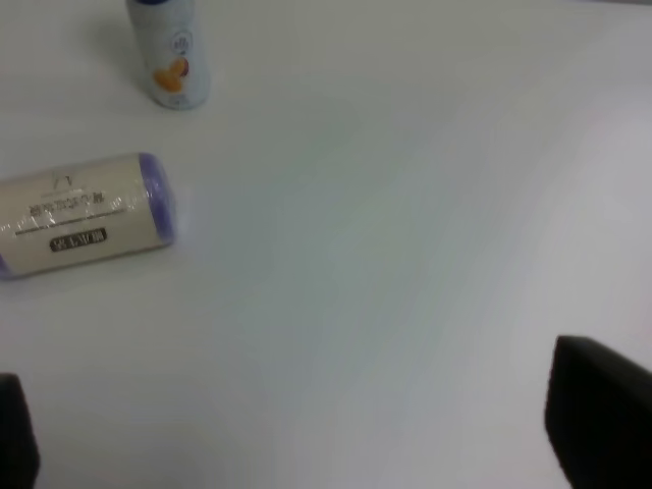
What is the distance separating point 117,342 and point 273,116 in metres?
0.225

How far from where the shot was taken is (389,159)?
0.494 meters

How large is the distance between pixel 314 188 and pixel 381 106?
0.107 metres

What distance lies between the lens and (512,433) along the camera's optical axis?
0.373 meters

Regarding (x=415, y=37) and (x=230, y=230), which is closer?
(x=230, y=230)

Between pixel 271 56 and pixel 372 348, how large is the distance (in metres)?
0.296

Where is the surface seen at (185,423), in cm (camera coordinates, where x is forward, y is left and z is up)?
(37.0, 8.6, -9.8)

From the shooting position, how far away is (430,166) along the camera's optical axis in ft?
1.611

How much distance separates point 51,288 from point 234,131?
0.605ft

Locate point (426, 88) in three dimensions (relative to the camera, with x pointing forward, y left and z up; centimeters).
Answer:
(54.2, -8.2, 14.6)

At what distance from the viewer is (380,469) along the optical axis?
1.177 ft

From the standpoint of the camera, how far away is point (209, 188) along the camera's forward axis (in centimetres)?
47.1

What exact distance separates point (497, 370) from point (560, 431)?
292 mm

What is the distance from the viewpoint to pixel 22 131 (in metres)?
0.497

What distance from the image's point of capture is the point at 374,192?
474 mm

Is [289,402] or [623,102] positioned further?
[623,102]

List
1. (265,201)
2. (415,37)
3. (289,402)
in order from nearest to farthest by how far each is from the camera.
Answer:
(289,402) < (265,201) < (415,37)

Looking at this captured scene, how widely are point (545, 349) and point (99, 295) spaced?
0.294 metres

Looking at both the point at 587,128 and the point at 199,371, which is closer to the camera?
the point at 199,371

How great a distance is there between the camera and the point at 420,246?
448 millimetres

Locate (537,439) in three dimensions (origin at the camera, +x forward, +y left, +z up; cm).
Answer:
(37.1, -12.1, -10.7)

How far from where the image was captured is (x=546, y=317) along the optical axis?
16.48 inches

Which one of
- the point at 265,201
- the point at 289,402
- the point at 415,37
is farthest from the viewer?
the point at 415,37
